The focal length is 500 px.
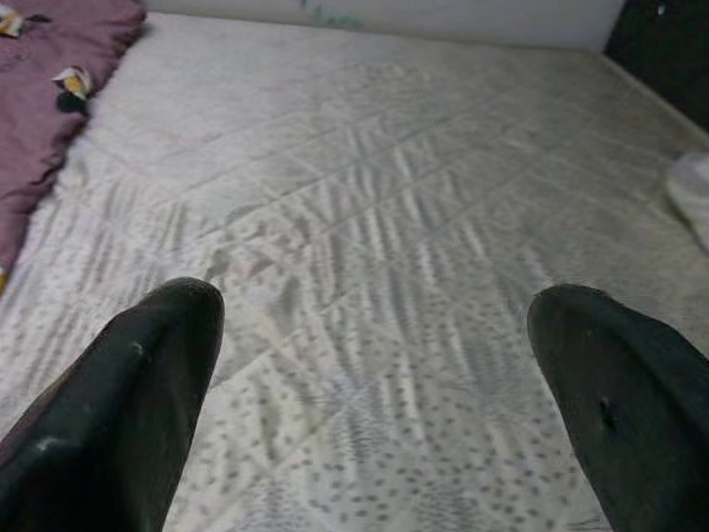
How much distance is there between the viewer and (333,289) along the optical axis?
58.9 centimetres

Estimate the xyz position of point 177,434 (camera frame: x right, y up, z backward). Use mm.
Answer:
(-29, -27, -80)

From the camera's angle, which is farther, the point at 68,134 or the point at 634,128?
the point at 634,128

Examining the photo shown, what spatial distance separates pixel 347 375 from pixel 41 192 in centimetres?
48.4

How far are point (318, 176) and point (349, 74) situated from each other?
0.431 meters

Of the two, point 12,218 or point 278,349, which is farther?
point 12,218

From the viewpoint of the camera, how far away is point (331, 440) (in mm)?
443

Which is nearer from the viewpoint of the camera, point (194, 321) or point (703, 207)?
point (194, 321)

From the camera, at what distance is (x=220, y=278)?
58.1 cm

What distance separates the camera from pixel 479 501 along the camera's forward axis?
1.375 ft

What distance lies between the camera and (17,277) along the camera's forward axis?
547mm

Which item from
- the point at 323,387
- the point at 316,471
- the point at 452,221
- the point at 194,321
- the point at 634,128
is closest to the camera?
the point at 194,321

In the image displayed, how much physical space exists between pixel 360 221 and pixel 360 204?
0.042 metres

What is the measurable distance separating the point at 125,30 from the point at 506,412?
106.1cm

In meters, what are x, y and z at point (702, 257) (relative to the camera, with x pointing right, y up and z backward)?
(0.520, 0.013, -0.751)

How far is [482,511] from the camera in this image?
413 mm

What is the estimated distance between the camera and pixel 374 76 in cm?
110.8

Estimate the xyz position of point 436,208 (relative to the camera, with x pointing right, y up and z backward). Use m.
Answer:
(0.122, 0.086, -0.747)

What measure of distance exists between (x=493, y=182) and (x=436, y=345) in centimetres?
38.8

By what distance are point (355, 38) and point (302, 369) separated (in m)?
1.044

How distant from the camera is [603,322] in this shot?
0.079 meters

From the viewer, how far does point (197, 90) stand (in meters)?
0.945

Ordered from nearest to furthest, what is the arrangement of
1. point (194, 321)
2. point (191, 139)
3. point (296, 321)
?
point (194, 321) → point (296, 321) → point (191, 139)
